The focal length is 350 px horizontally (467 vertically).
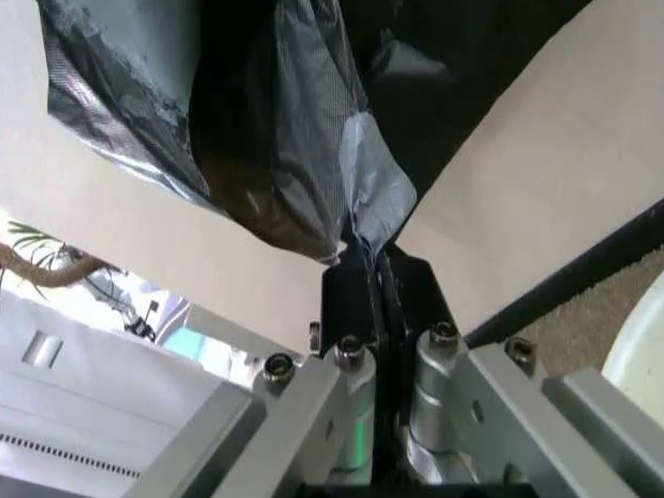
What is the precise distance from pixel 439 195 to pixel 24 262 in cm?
111.2

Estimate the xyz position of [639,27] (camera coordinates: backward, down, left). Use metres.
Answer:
(-0.309, -0.147, -0.272)

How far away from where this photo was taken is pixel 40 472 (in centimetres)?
103.9

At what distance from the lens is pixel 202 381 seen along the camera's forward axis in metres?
1.23

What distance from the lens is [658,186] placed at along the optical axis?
1.317 ft

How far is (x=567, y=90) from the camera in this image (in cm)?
34.9

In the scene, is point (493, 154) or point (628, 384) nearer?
point (628, 384)

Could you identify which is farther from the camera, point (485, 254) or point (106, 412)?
point (106, 412)

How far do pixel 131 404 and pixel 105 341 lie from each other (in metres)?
0.18

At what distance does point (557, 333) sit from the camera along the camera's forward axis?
20.90 inches

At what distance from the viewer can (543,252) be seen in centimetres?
48.5

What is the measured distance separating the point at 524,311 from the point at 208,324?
849mm

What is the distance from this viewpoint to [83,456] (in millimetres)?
983

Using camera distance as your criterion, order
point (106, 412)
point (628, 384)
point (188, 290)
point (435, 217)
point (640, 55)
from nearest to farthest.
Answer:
point (628, 384), point (640, 55), point (435, 217), point (188, 290), point (106, 412)

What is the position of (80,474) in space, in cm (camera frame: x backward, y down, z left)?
(-102.8, 50.8, 75.7)

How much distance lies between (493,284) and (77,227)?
0.67 metres

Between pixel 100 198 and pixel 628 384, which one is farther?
pixel 100 198

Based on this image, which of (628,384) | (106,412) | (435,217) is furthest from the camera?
(106,412)

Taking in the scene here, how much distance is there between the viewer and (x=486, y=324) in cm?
59.8

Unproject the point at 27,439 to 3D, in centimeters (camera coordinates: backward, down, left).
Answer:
(-93.0, 38.8, 82.8)

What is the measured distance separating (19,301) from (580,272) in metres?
1.39

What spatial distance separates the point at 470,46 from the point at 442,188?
181 mm

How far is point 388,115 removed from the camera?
31.7 cm
